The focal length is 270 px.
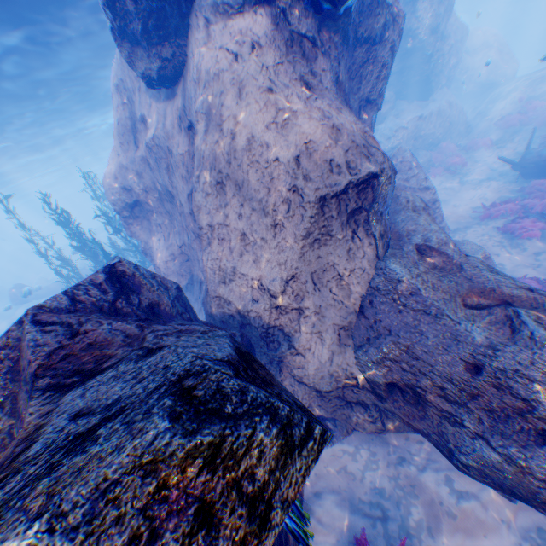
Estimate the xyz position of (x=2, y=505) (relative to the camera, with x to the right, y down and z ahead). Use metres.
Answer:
(-1.23, 1.06, 1.24)

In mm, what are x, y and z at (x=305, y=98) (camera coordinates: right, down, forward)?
(587, -3115, 4875)

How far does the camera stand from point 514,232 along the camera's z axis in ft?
34.7

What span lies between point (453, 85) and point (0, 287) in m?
56.5

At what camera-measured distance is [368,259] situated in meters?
4.92

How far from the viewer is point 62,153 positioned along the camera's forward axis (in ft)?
101

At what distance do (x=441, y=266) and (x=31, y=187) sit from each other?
187 feet

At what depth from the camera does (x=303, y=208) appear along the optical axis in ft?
15.4

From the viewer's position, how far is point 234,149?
195 inches

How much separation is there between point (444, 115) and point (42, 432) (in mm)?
23342

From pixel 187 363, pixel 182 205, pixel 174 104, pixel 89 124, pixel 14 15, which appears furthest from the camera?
pixel 89 124

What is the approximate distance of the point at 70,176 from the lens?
163 ft

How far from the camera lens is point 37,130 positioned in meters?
20.6

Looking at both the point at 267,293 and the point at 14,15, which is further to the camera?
the point at 14,15

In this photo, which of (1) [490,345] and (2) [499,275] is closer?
(1) [490,345]

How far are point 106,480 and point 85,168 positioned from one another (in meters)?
61.4

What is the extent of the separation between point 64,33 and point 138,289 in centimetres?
1414

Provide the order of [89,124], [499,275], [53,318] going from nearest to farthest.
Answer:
[53,318] → [499,275] → [89,124]

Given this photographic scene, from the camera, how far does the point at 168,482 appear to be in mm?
1284

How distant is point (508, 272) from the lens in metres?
9.73

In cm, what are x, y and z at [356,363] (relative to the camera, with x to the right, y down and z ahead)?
(142, 155, 465)

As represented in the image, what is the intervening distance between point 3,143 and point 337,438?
28.8 metres

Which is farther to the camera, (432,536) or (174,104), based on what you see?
(174,104)
